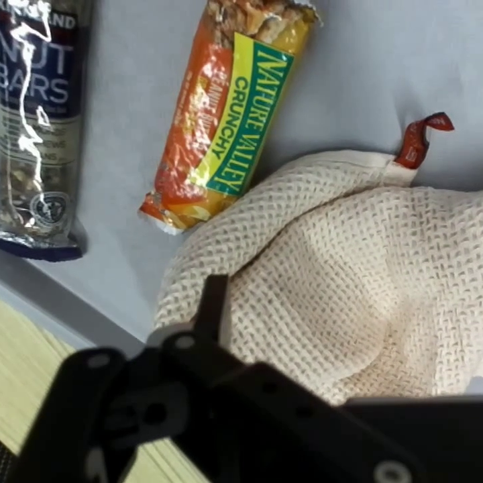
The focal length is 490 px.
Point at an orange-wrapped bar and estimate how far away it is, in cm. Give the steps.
Pixel: (233, 113)
Edge pixels: (179, 93), (267, 129)
Apparent span = √((267 - 179)² + (129 - 93)²) = 95 px
Actual span ≈ 4.0 cm
Distance = focal length · actual span / apparent span = 490 · 4.0 / 95 = 20.6 cm
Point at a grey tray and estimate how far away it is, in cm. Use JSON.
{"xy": [360, 74], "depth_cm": 21.6}
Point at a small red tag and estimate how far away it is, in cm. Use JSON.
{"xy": [418, 140], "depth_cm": 22.4}
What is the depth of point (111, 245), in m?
0.267
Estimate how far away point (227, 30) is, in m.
0.188
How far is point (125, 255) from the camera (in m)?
0.270
